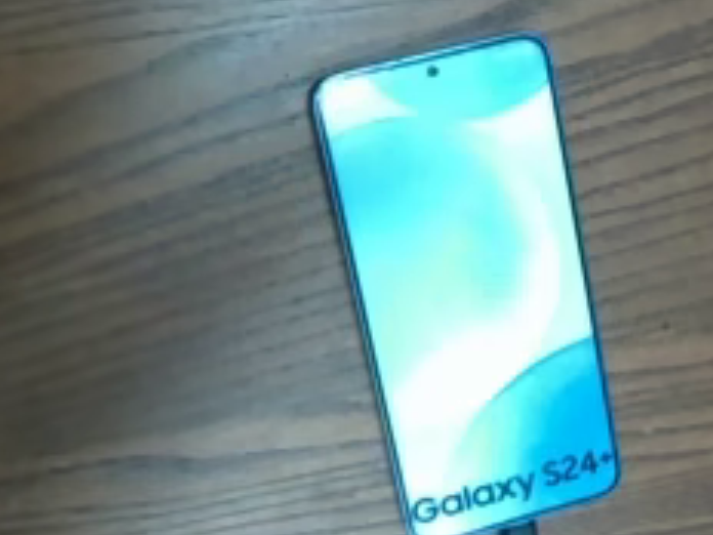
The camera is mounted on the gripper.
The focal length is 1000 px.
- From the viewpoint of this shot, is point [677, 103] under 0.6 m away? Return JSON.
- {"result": true}
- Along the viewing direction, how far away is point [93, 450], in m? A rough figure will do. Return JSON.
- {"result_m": 0.31}
